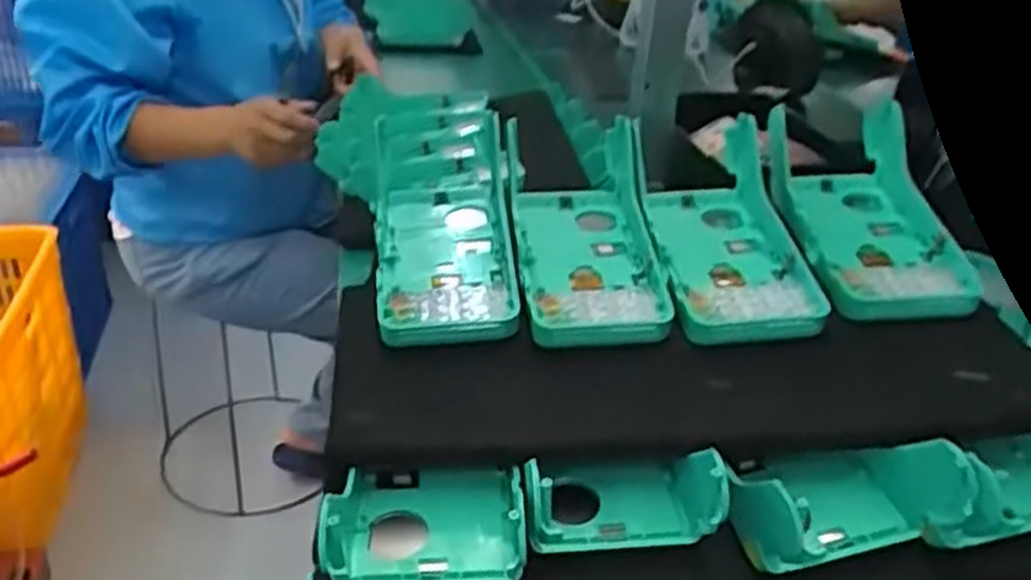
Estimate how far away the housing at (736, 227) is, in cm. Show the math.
Opposite edges: (739, 117), (812, 336)
Real span ≈ 13.3 cm
Span in the image = √((812 - 739)² + (336 - 117)²) = 231 px
Focal length ≈ 850 px
Depth = focal length × real span / span in the image = 850 × 13.3 / 231 = 48.9 cm
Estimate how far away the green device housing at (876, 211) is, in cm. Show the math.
Opposite edges: (779, 106), (878, 320)
Real span ≈ 14.1 cm
Span in the image = √((878 - 779)² + (320 - 106)²) = 236 px
Depth = focal length × real span / span in the image = 850 × 14.1 / 236 = 50.8 cm
